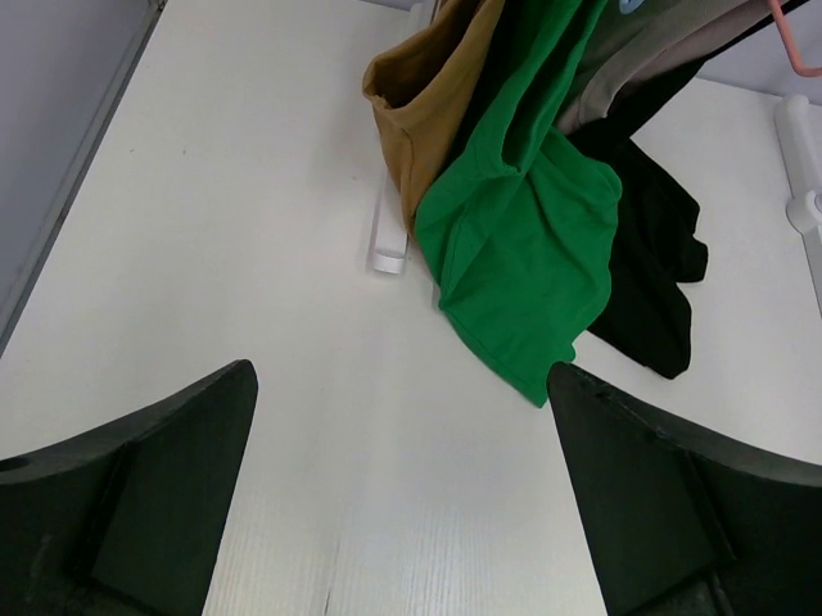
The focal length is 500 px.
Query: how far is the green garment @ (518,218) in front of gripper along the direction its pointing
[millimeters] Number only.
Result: 286
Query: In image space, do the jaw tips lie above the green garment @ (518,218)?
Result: no
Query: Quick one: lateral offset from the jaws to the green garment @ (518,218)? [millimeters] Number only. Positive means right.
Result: +98
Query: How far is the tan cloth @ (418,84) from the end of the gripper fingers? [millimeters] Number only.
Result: 273
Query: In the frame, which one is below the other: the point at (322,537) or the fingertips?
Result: the point at (322,537)
